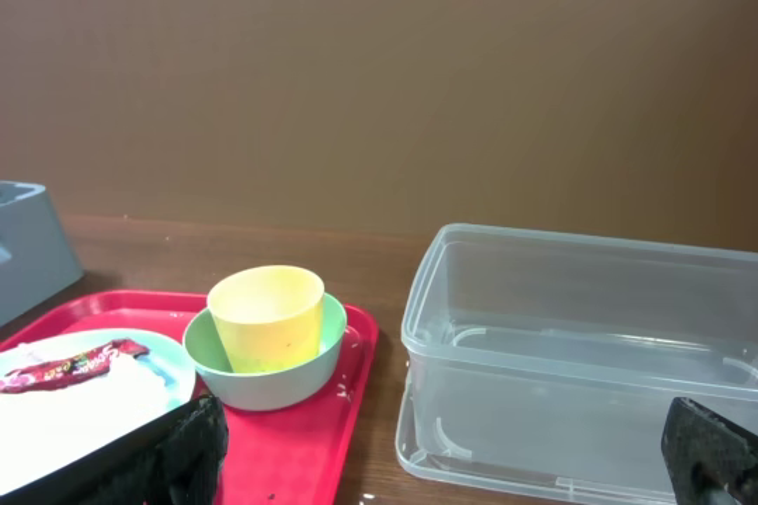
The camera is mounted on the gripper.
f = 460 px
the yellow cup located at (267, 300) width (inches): 3
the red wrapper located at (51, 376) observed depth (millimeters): 316
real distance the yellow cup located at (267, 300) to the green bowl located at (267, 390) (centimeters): 6
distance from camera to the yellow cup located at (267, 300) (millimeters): 329
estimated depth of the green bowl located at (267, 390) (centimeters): 31
